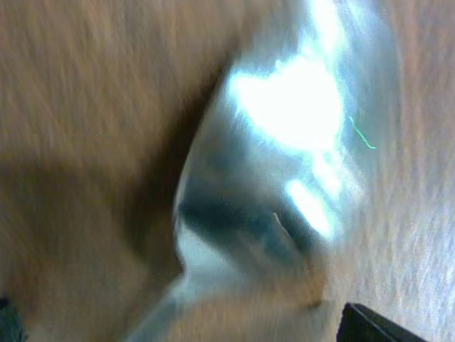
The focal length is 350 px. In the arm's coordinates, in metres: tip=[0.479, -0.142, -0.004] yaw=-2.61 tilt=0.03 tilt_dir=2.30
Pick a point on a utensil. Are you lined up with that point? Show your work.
Utensil: pixel (290, 142)
Spot straight below the gripper: (176, 302)
Error right in the image ≈ 0.027 m
Error up in the image ≈ 0.047 m
Image right, in the arm's axes = (cos(yaw), sin(yaw)) = (cos(-2.61), sin(-2.61)) = (-0.862, -0.507)
Image up, in the arm's axes = (-sin(yaw), cos(yaw)) = (0.507, -0.862)
Move = error right · image right + error up · image up = 0.027 · (-0.862, -0.507) + 0.047 · (0.507, -0.862) = (0.001, -0.054) m
New position = tip + move = (0.479, -0.142) + (0.001, -0.054) = (0.480, -0.196) m
Distance to move = √(0.001² + (-0.054)²) = 0.054 m
Lined up (within 0.02 m)? 0.054 ≥ 0.02, so no
